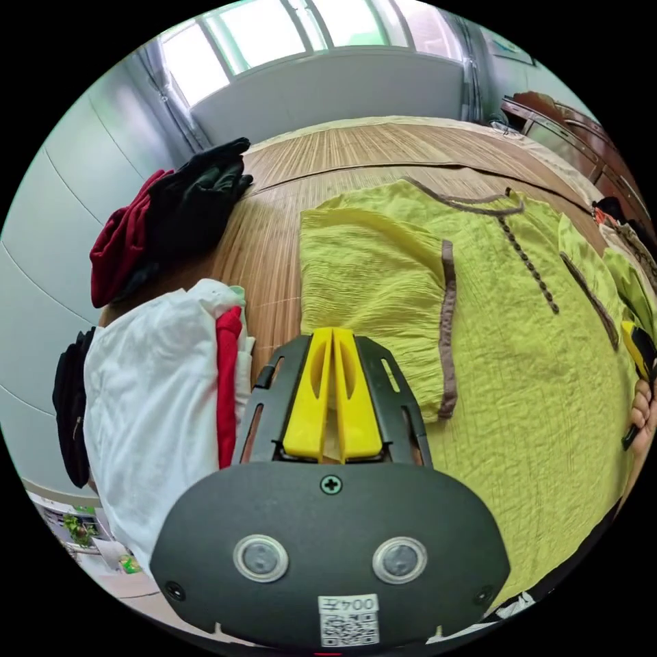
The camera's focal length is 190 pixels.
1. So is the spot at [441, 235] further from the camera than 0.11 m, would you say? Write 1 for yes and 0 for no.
1
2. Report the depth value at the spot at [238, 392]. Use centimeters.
around 19.4 cm
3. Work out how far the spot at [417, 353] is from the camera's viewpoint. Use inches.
around 7.4 in
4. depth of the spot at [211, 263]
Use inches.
around 14.6 in
